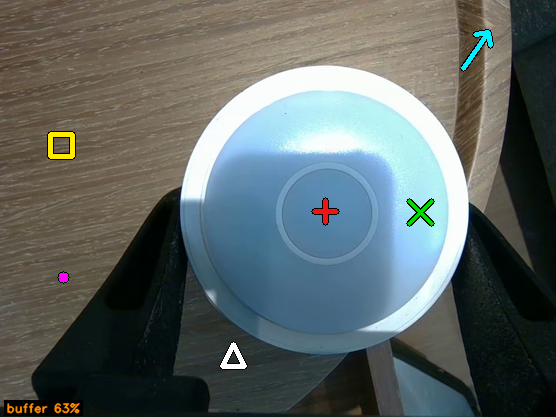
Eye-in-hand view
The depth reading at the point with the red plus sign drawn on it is 88mm.
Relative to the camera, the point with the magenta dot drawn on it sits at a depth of 159mm.
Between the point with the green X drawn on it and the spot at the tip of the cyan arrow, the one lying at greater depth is the spot at the tip of the cyan arrow.
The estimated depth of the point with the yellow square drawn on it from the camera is 163mm.
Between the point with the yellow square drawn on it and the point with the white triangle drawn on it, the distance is 115mm.
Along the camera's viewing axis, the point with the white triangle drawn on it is 150mm out.
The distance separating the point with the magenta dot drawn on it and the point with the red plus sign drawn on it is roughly 128mm.
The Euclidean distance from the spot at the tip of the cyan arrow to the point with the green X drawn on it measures 109mm.
